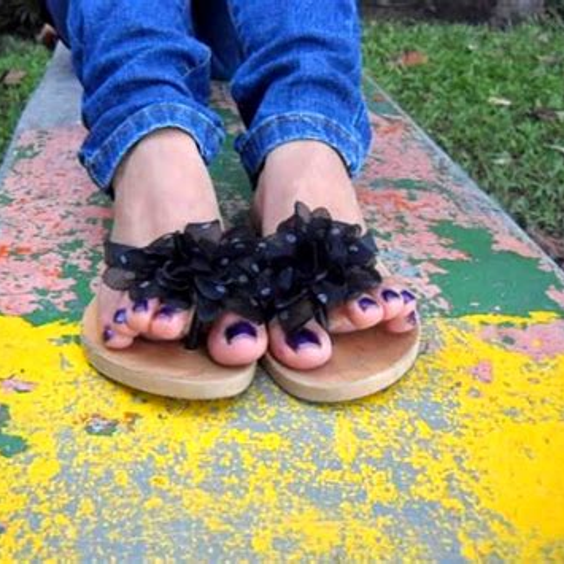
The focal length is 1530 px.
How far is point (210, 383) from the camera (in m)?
0.839
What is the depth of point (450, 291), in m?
0.980
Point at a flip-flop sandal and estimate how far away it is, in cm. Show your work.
Position in the image: (321, 286)
Edge pixels: (297, 204), (361, 396)
Span in pixels = √((361 - 297)² + (396 - 204)²) = 202 px
Real span ≈ 11.5 cm
Depth = focal length × real span / span in pixels = 1530 × 11.5 / 202 = 87.1 cm
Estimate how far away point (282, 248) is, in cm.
87.0
